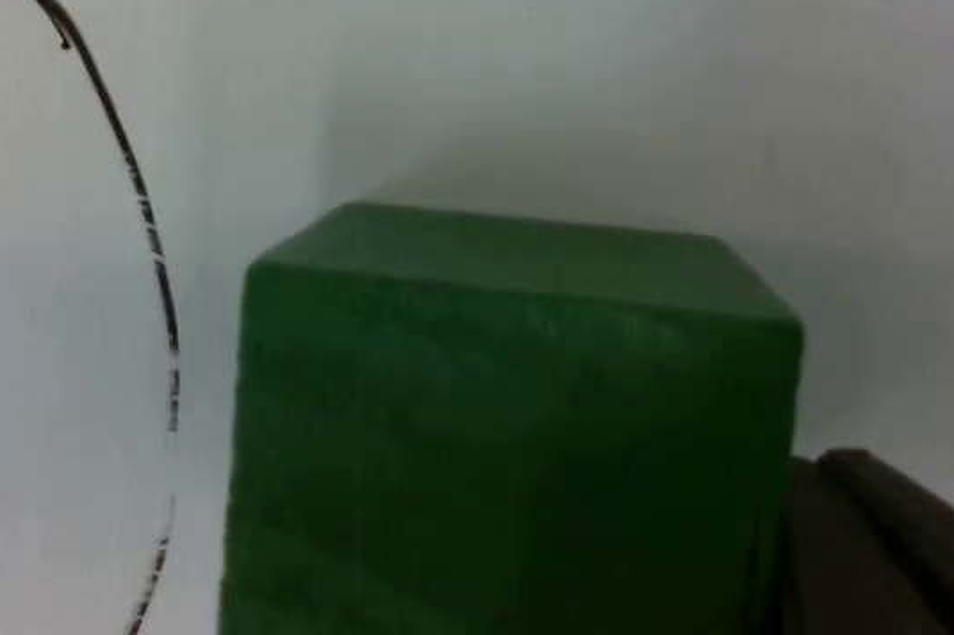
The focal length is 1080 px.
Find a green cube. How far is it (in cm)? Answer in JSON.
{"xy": [514, 425], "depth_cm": 9.5}
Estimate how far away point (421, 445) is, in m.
0.10
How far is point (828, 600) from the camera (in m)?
0.09
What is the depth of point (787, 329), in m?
0.09
